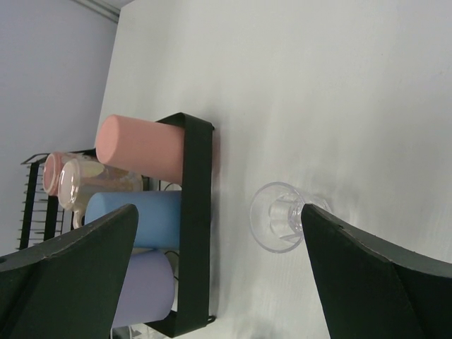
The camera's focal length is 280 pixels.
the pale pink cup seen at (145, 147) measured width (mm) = 66
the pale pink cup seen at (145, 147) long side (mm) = 108
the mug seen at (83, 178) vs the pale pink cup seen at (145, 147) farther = mug
